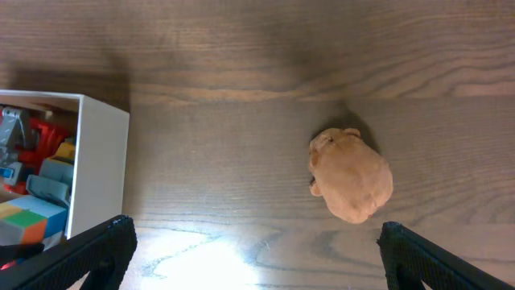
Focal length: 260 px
Would a gripper nudging the brown plush toy straight to the image's vertical midline push it left or right?
=> left
Would it be wrong to say the brown plush toy is in the left half of the picture?
=> yes
